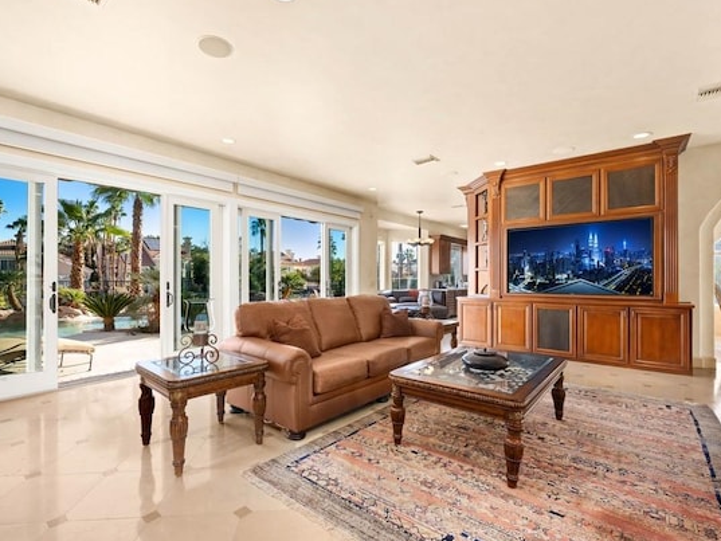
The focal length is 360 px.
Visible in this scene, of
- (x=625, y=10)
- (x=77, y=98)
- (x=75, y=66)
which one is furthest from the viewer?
(x=77, y=98)

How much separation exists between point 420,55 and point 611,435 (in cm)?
299

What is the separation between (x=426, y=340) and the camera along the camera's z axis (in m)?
3.87

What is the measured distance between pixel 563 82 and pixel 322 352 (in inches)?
118

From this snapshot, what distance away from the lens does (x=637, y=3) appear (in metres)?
2.11

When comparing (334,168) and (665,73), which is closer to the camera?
(665,73)

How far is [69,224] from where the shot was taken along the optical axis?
213 inches

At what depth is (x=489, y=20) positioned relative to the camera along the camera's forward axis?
221 cm

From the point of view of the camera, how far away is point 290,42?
237 cm

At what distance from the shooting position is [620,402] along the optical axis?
3.35m

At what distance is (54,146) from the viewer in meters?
3.30

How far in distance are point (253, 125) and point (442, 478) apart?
349cm

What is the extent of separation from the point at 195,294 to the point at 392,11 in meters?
3.86

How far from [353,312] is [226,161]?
2643mm

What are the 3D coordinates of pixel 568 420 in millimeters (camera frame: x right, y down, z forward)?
(1604, 1167, 2909)

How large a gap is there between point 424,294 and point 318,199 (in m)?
2.82

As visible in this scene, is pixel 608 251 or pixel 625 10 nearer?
pixel 625 10

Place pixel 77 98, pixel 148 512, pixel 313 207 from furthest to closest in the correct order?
1. pixel 313 207
2. pixel 77 98
3. pixel 148 512

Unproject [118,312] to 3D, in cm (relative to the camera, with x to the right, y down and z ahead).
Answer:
(-410, 70, 595)

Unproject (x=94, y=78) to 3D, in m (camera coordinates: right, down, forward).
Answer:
(-2.08, -1.50, 2.73)

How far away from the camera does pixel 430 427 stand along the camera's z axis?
9.02 ft

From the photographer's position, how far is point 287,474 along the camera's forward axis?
6.78ft

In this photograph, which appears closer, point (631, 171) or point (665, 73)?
point (665, 73)
